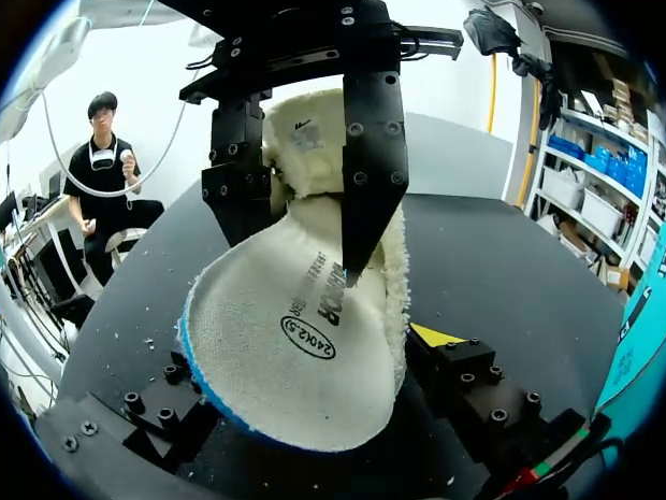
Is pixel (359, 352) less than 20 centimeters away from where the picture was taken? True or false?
True.
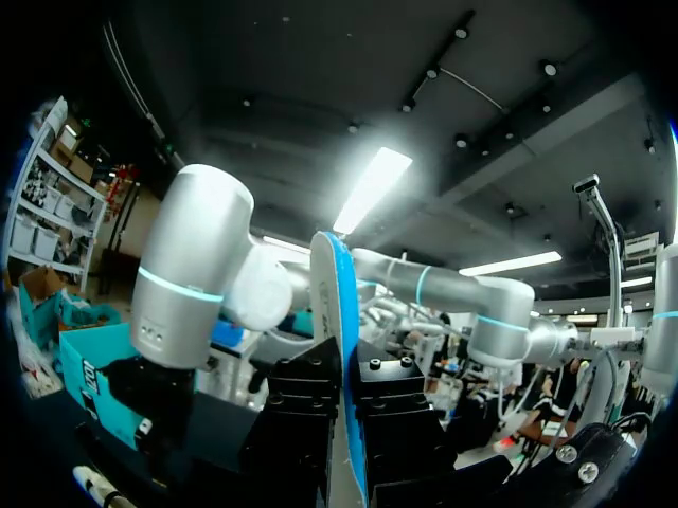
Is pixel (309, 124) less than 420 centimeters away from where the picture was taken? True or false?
True.
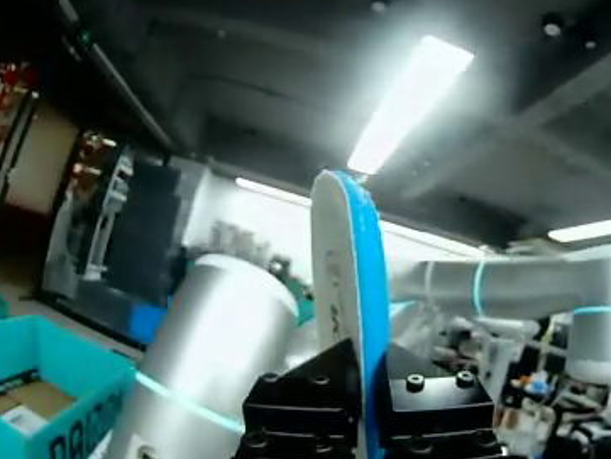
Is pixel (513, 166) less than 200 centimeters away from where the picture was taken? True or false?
False.
